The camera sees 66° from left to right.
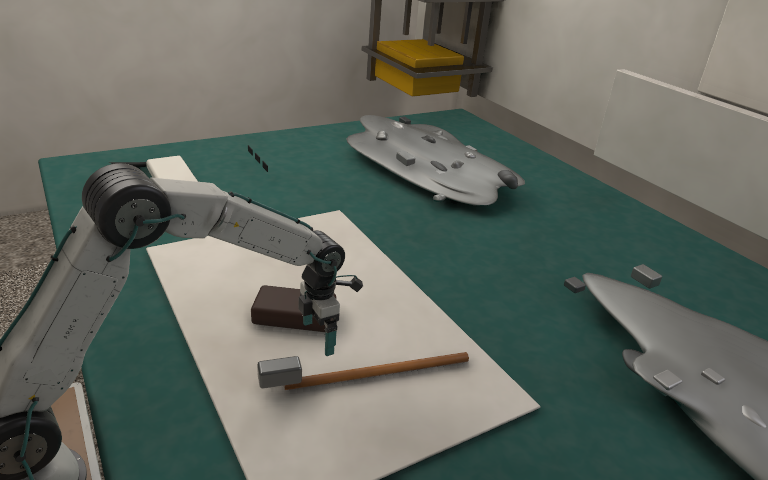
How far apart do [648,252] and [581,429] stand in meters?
0.995

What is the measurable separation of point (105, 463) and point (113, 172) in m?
0.665

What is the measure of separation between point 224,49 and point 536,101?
194.1 cm

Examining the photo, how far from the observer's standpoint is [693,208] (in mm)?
3253

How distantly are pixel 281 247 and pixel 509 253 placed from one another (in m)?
1.136

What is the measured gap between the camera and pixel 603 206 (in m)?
2.481

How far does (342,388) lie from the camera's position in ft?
4.768

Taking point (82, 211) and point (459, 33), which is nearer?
point (82, 211)

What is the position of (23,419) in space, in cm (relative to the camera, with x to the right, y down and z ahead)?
(-57.2, 28.5, 94.5)

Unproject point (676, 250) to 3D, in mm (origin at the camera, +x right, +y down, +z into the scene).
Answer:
(1083, 39, 2204)

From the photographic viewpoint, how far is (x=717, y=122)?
2.250 m

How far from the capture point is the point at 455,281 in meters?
1.915

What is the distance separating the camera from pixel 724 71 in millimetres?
2372

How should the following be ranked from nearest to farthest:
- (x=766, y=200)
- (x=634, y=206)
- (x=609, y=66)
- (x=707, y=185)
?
(x=766, y=200), (x=707, y=185), (x=634, y=206), (x=609, y=66)

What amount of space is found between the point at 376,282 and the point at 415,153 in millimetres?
896

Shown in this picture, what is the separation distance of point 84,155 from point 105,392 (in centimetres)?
146.5

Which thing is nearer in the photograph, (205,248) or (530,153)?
(205,248)

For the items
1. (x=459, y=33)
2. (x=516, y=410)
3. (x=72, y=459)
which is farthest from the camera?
(x=459, y=33)

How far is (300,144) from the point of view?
281.1cm

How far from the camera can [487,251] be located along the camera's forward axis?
2.093 meters

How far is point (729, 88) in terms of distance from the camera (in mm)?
2368

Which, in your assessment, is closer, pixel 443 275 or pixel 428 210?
pixel 443 275

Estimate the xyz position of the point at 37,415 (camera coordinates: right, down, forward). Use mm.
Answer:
(-562, 284, 965)
